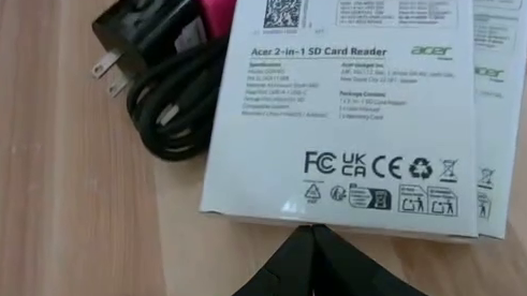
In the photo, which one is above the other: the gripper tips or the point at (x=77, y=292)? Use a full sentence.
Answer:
In the photo, the gripper tips are above the point at (x=77, y=292).
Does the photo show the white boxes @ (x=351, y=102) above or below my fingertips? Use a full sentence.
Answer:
The white boxes @ (x=351, y=102) appears above the fingertips in the photo.
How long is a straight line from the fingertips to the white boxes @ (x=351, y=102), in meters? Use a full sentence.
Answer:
The gap between the jaw tips and the white boxes is about 0.046 metres.
